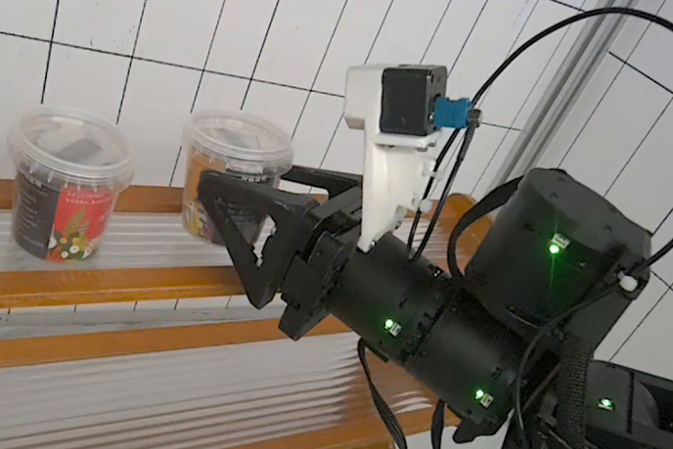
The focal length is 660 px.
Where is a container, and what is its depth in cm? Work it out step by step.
Position in the image: (72, 159)
Endpoints: (68, 107), (75, 261)
Apparent size = √((75 − 68)² + (261 − 107)²) = 154 px
Actual size ≈ 8.3 cm
Distance = focal length × actual size ÷ apparent size = 660 × 8.3 ÷ 154 = 35.6 cm
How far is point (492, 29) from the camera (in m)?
0.81
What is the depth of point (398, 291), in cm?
32.1
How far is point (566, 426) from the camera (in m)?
0.29
